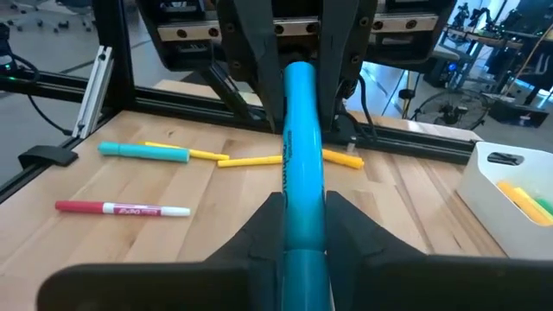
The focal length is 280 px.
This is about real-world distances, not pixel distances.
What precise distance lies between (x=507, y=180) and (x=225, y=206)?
445mm

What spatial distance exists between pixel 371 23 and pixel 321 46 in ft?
0.138

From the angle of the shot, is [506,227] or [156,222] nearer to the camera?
[156,222]

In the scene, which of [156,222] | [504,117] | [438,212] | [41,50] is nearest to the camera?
[156,222]

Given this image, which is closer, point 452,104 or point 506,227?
point 506,227

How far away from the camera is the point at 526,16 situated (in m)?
3.454

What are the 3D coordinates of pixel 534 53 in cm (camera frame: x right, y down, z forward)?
(318.2, -127.5, 340.2)

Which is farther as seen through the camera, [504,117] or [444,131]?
[504,117]

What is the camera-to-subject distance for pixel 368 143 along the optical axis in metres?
0.511

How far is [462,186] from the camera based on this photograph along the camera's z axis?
427 mm

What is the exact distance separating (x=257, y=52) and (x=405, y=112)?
1.065m

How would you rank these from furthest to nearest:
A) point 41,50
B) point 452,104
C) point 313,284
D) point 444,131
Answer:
point 41,50
point 452,104
point 444,131
point 313,284

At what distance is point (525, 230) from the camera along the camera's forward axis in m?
0.317

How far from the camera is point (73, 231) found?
273 mm

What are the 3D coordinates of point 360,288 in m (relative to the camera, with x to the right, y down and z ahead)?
(0.020, 0.030, 0.064)

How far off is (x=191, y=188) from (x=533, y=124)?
4393 millimetres

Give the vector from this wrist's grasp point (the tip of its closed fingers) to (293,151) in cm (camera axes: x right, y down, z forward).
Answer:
(-0.3, -2.1, 0.4)

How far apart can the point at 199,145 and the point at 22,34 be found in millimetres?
4246

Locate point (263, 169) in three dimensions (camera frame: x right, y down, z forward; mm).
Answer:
(-15, 18, 410)

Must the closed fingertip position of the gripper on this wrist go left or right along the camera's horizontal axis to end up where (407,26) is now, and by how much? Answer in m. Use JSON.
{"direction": "right", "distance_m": 0.072}

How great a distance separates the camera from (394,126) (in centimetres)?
60.5

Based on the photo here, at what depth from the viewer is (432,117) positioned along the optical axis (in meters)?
2.480

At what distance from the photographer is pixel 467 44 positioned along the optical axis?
13.233 ft

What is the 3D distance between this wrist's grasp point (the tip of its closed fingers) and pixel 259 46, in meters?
0.082

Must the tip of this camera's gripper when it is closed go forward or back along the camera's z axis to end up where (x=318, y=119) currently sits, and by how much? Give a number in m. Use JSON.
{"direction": "forward", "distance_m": 0.021}

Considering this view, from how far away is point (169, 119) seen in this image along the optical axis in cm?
49.2

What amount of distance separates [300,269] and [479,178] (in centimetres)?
41.9
